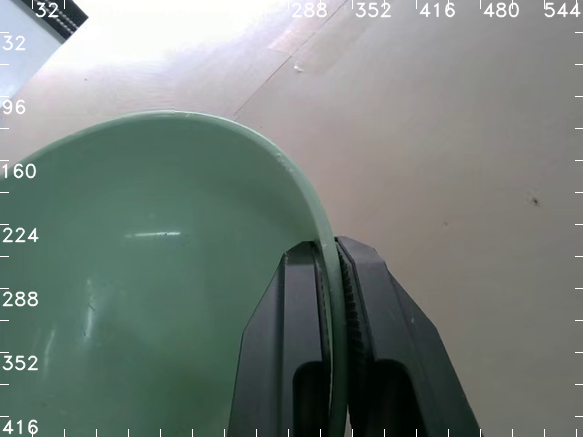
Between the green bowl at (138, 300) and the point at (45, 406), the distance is 48mm.
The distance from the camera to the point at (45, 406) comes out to 127mm.
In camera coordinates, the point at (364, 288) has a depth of 68mm.
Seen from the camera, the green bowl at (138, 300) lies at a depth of 137mm.
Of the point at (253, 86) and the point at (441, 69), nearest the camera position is the point at (441, 69).
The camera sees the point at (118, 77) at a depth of 313mm.
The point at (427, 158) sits 134mm from the camera.
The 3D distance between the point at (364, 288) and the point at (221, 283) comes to 72mm.
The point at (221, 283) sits 128mm from the camera.
